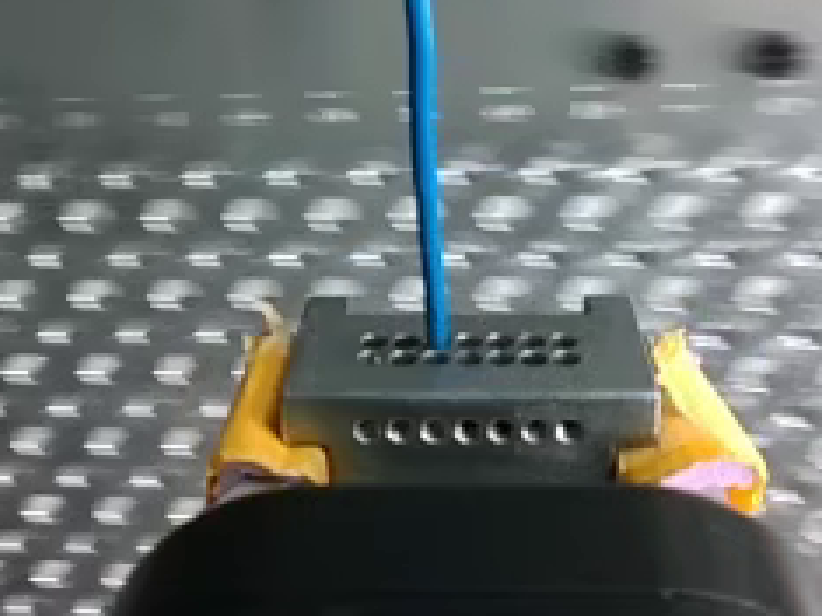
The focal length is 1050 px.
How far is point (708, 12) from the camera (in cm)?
22.2
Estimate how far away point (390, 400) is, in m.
0.11
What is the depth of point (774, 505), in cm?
25.5
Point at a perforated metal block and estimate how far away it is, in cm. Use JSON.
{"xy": [519, 407], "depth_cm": 11.2}
